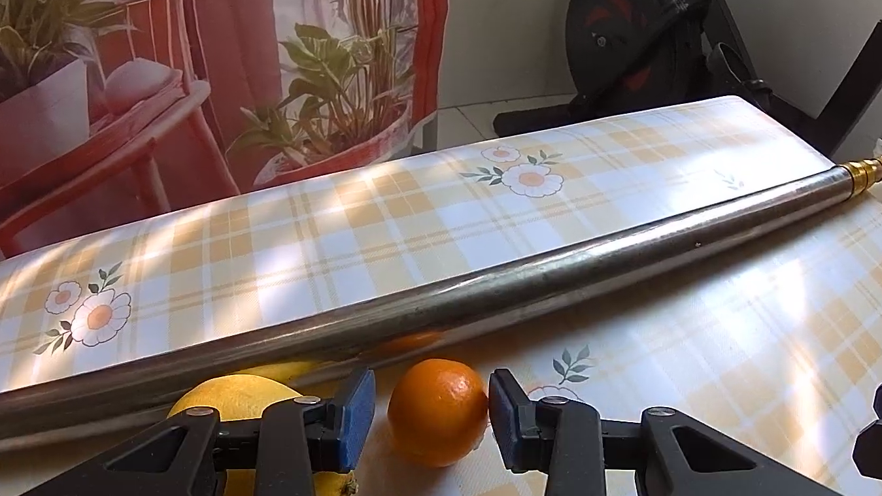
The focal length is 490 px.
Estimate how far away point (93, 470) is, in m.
0.06
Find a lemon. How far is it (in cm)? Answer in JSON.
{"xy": [240, 397], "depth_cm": 13.5}
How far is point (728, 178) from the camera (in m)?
0.32
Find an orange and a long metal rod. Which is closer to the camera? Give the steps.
Orange: pixel (439, 403), depth ≈ 15.7 cm
Long metal rod: pixel (436, 315), depth ≈ 19.4 cm
Comparison: 15.7 < 19.4
Closer to the camera: orange
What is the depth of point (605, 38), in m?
1.07
